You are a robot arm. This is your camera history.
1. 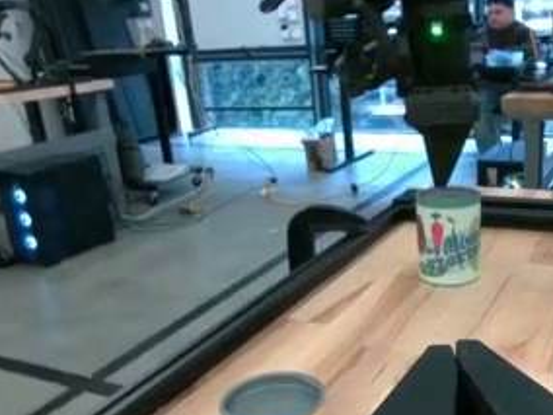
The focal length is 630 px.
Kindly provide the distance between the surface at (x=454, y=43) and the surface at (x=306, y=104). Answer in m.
about 4.36 m
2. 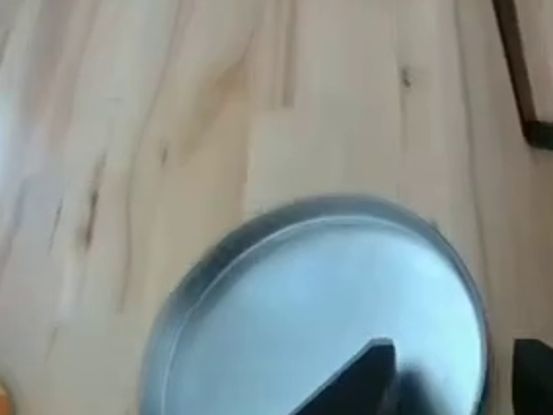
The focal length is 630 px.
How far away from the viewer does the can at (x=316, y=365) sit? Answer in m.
about 0.11 m
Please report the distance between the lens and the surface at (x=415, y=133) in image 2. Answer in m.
about 0.24 m
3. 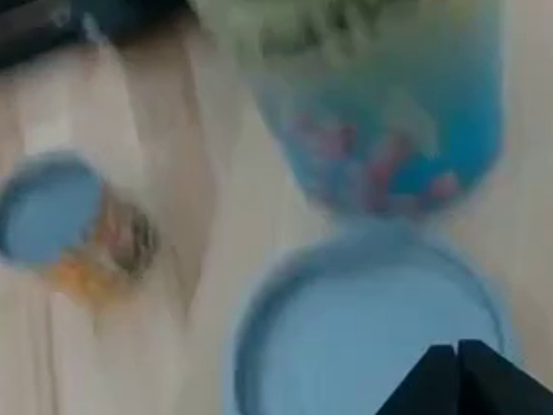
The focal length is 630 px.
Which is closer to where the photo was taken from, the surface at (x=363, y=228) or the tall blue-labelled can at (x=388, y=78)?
the tall blue-labelled can at (x=388, y=78)
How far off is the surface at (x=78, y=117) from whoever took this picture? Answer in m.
about 0.44 m
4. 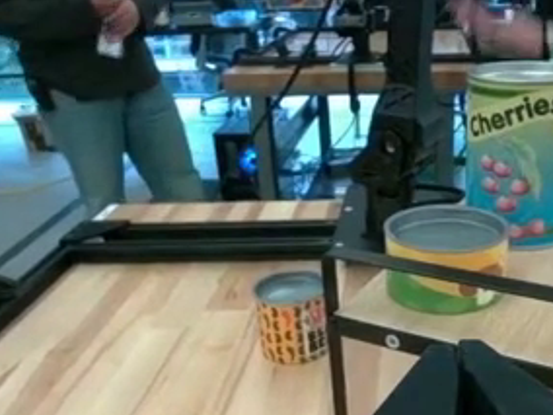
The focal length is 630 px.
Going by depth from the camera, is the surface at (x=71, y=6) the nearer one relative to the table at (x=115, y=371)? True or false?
false
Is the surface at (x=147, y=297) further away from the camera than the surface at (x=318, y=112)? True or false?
false
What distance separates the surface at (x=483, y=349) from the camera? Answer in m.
about 0.10 m
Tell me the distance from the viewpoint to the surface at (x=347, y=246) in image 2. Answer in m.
about 0.12 m
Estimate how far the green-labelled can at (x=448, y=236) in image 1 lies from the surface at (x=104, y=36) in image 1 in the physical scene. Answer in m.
about 4.06 m
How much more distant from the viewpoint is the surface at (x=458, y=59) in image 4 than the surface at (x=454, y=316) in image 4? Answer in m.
about 1.46 m
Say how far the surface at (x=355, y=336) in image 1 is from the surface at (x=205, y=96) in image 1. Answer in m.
about 4.73 m
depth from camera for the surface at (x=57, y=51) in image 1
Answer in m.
about 3.85 m
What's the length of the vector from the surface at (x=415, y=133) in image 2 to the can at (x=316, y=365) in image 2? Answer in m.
about 0.15 m
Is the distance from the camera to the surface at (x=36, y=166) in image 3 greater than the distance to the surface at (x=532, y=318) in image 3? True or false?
true
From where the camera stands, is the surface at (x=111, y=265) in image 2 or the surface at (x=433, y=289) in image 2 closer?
the surface at (x=433, y=289) in image 2
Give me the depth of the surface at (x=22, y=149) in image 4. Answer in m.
about 4.35 m
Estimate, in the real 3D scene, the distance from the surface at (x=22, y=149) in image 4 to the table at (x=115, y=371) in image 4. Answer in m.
about 4.10 m
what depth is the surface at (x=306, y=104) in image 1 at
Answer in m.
about 4.81 m
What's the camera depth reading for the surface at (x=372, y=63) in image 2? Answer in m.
about 0.27 m
